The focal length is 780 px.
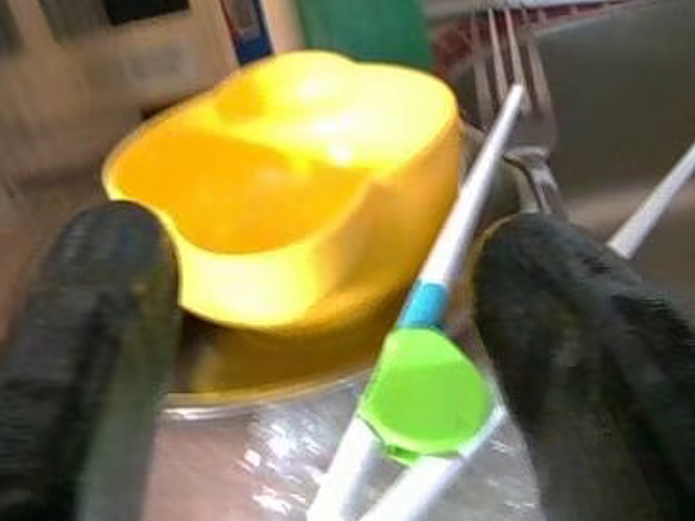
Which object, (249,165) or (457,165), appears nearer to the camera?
(457,165)

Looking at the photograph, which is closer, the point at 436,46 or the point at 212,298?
the point at 212,298

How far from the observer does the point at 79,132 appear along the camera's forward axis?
0.339 m

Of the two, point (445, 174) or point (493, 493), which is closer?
point (493, 493)

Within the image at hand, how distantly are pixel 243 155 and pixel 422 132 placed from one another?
7.7 cm

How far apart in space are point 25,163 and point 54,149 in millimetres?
14

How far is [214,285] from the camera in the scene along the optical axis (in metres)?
0.182

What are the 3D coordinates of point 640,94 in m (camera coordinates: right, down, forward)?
(0.182, -0.104, 0.485)

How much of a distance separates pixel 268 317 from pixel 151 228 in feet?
0.290

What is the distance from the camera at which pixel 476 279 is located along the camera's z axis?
10.6 centimetres

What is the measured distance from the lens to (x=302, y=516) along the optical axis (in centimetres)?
16.7

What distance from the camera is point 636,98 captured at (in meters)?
0.487

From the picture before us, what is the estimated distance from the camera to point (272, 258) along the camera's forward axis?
6.88 inches

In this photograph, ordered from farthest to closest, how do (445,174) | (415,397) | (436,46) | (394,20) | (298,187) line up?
1. (436,46)
2. (394,20)
3. (298,187)
4. (445,174)
5. (415,397)

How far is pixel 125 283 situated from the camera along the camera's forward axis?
0.267ft

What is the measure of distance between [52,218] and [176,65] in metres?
0.099

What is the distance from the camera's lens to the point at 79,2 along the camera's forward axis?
13.45 inches

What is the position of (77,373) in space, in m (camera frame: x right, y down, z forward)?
(-0.024, 0.010, 0.067)

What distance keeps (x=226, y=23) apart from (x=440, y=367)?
254 mm

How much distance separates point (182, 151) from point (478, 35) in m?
0.259

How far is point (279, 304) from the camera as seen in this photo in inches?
7.09

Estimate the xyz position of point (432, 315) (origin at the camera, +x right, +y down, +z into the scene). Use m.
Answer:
(0.019, 0.012, 0.174)

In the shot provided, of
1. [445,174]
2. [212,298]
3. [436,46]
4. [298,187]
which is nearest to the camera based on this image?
[212,298]
